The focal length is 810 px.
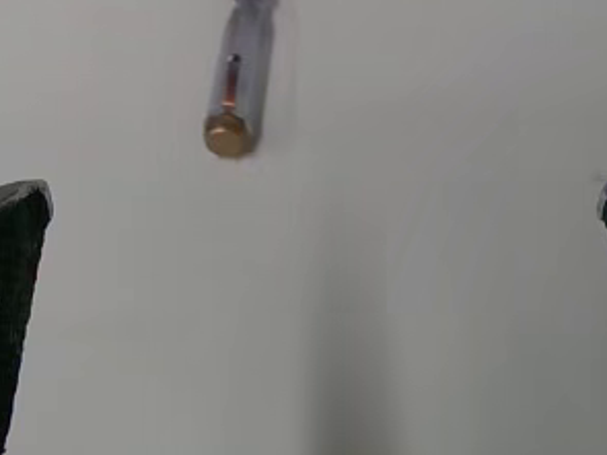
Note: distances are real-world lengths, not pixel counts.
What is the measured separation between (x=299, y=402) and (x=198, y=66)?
110 mm

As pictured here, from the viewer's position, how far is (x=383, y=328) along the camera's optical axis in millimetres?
200

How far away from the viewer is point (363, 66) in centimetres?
24.6

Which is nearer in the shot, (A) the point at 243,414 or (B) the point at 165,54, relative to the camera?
(A) the point at 243,414

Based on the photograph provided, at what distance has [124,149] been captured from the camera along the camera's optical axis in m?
0.23

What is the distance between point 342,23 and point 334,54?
0.045 ft

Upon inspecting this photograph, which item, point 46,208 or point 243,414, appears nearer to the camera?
point 46,208

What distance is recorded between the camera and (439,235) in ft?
0.70

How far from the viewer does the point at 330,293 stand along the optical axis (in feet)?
0.67

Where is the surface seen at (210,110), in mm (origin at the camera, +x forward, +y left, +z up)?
(231, 27, 34)

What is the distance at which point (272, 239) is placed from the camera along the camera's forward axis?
8.42 inches

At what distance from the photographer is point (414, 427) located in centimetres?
18.8

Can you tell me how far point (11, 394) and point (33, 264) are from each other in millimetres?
16

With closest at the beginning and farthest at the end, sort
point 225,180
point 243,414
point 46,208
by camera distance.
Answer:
point 46,208 < point 243,414 < point 225,180

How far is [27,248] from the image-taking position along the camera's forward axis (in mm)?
94

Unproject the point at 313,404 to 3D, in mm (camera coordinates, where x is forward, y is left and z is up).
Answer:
(191, -2, -40)

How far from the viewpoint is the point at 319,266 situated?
0.687ft

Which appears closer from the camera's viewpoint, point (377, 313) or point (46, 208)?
point (46, 208)

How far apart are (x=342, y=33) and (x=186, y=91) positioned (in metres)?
0.05

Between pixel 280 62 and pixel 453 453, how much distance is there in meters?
0.12

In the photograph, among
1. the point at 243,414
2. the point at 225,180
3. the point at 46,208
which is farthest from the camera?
the point at 225,180

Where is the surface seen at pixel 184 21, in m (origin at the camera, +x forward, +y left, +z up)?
(0.257, 0.039, 0.067)
